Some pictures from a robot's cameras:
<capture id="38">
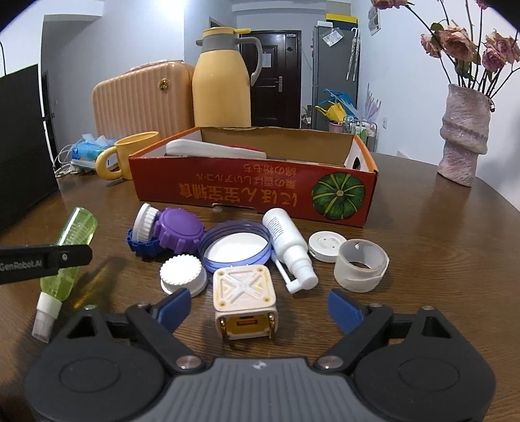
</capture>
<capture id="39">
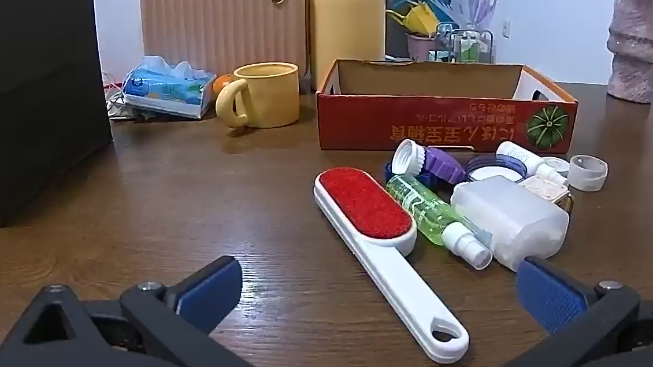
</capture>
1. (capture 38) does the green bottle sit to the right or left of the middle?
left
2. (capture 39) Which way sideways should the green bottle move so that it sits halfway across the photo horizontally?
left
